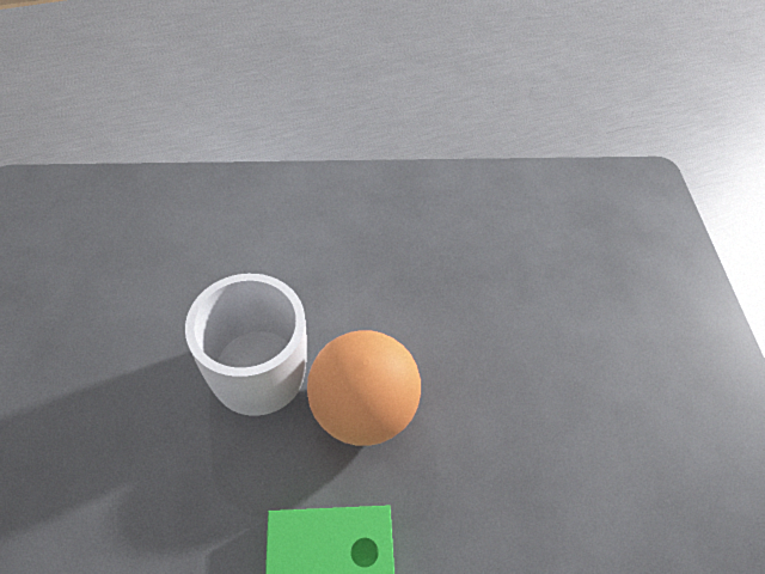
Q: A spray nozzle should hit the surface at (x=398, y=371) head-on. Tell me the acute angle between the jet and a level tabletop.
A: 56°
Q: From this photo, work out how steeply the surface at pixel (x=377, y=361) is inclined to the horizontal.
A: 10°
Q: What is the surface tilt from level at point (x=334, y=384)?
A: 37°
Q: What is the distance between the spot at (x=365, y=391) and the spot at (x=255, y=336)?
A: 109 mm
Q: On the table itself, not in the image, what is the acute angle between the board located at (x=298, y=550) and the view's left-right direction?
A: 3°
